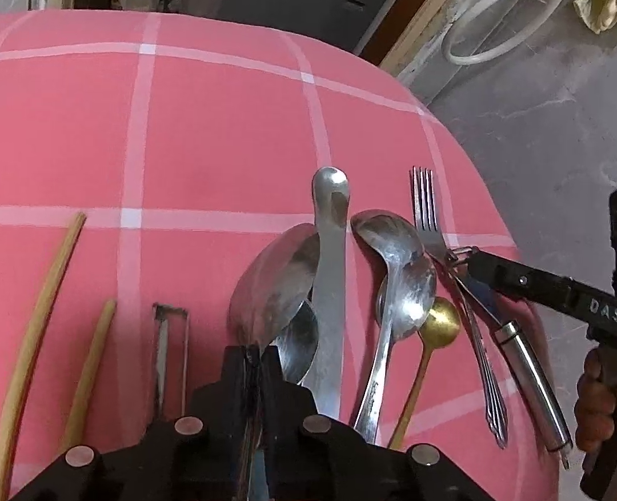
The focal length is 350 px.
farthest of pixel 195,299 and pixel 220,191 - pixel 220,191
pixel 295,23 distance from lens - 884 mm
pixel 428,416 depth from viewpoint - 155 mm
